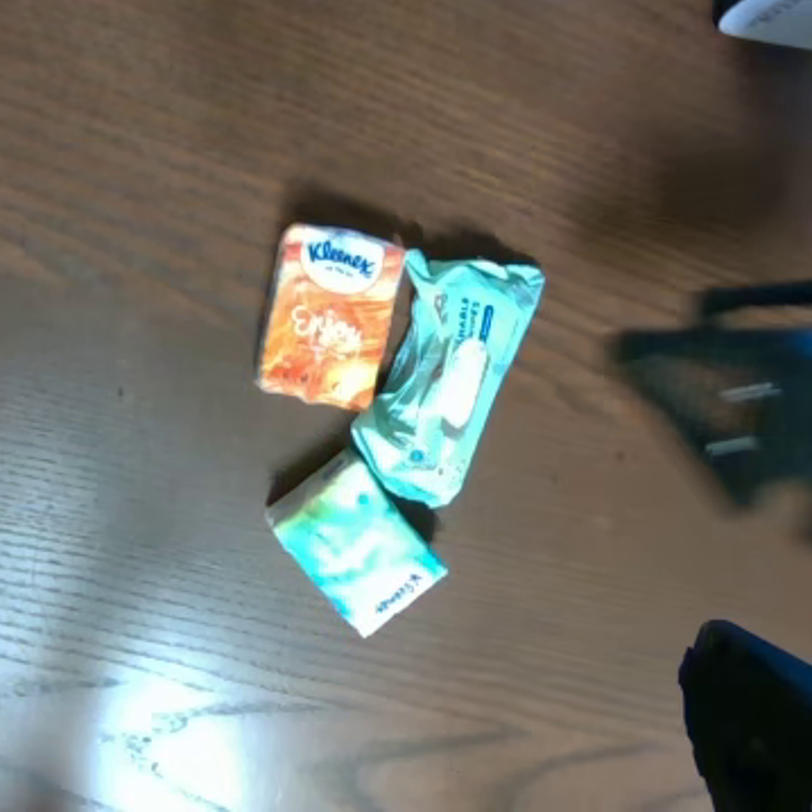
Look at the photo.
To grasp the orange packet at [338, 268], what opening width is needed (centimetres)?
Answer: 5.2 centimetres
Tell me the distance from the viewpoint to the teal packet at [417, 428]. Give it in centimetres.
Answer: 32.8 centimetres
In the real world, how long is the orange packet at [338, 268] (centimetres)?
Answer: 7.3 centimetres
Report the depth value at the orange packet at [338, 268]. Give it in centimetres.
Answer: 31.0 centimetres
